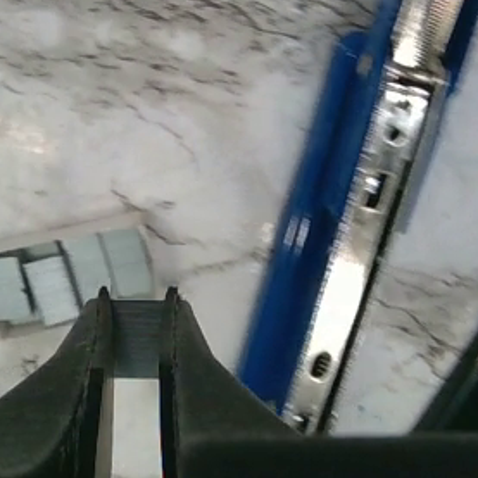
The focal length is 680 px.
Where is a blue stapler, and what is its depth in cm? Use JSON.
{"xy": [394, 75], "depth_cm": 17.0}
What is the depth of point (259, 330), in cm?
22.0
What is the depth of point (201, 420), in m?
0.083
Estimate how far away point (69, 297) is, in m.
0.215
